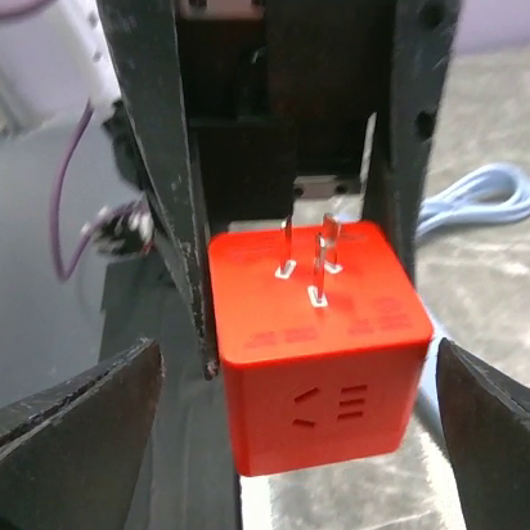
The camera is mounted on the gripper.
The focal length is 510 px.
(1) What lateral offset do the fingertips have to make up to be aligned with the plug seen at x=324, y=328?
Solution: Maybe 0.8 cm to the right.
